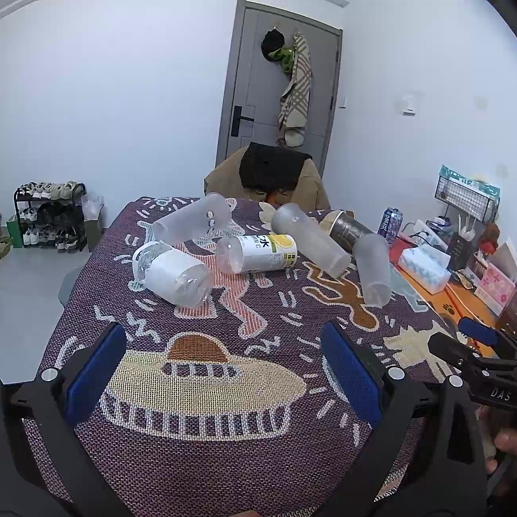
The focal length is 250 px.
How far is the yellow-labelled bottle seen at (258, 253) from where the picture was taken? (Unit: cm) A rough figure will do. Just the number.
39
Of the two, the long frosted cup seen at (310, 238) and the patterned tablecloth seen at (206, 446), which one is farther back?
long frosted cup
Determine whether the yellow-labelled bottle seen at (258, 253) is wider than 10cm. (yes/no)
no
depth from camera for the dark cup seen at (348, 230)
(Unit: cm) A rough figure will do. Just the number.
52
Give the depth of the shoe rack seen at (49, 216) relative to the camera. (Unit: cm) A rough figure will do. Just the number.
155
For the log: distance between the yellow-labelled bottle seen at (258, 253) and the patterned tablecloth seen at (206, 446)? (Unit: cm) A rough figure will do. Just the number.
29
